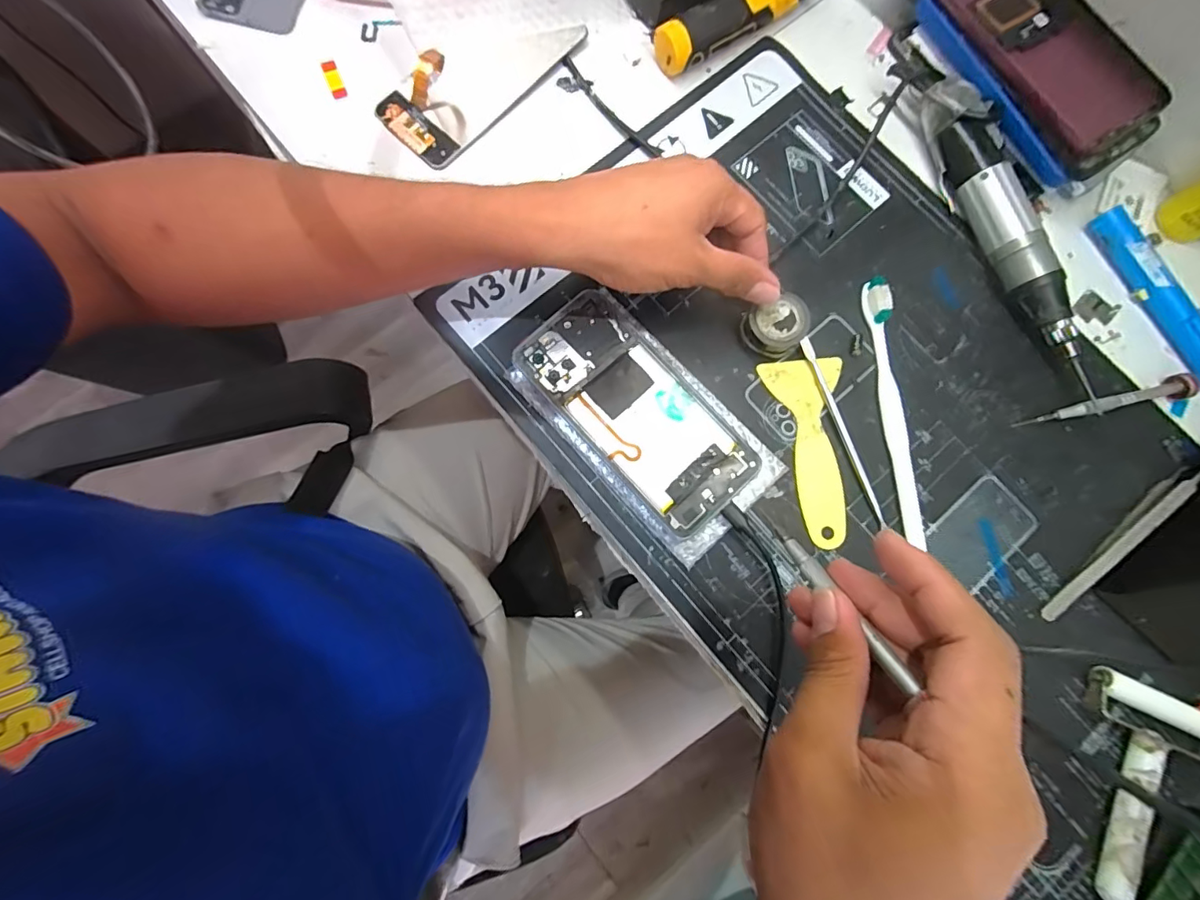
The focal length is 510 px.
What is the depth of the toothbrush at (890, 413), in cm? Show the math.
Edge pixels: (872, 279), (911, 544)
Physical size across the view: about 17.6 cm
Apparent size = sqrt((911 - 872)^2 + (544 - 279)^2) = 268 px
Depth = focal length * physical size / apparent size = 510 * 17.6 / 268 = 33.5 cm
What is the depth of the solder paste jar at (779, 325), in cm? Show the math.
Edge pixels: (741, 325), (809, 325)
Physical size across the view: about 4.6 cm
Apparent size = 809 - 741 = 68 px
Depth = focal length * physical size / apparent size = 510 * 4.6 / 68 = 34.5 cm
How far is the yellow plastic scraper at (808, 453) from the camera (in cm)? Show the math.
Edge pixels: (826, 358), (832, 551)
Physical size across the view: about 12.8 cm
Apparent size = sqrt((832 - 826)^2 + (551 - 358)^2) = 193 px
Depth = focal length * physical size / apparent size = 510 * 12.8 / 193 = 33.8 cm
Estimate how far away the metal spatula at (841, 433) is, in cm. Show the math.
Edge pixels: (803, 338), (885, 530)
Physical size across the view: about 14.0 cm
Apparent size = sqrt((885 - 803)^2 + (530 - 338)^2) = 209 px
Depth = focal length * physical size / apparent size = 510 * 14.0 / 209 = 34.2 cm
